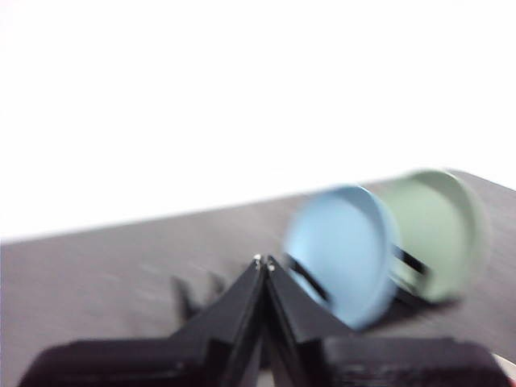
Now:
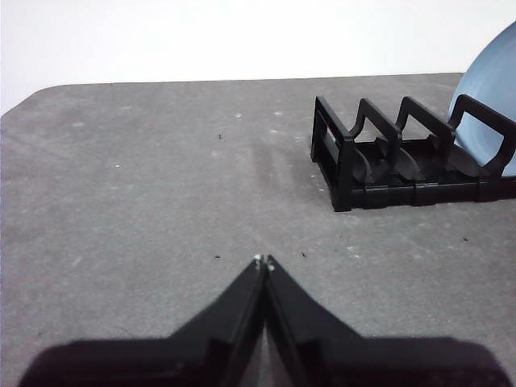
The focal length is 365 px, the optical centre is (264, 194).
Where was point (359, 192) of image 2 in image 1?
hidden
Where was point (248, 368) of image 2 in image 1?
on the gripper
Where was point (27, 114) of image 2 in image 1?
out of view
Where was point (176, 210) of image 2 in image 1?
out of view
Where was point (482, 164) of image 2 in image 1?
hidden
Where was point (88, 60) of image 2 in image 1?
out of view
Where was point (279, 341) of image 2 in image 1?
on the gripper
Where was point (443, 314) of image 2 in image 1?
out of view
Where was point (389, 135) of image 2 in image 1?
hidden
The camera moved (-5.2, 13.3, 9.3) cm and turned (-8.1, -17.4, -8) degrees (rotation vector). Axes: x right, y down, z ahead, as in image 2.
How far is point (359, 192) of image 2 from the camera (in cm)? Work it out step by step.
Same point in image 1: hidden, so can't triangulate
Depth ≈ 36.5 cm
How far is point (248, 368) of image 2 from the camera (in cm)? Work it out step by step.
Same point in image 1: it moves with the camera, so can't triangulate
Depth ≈ 9.4 cm
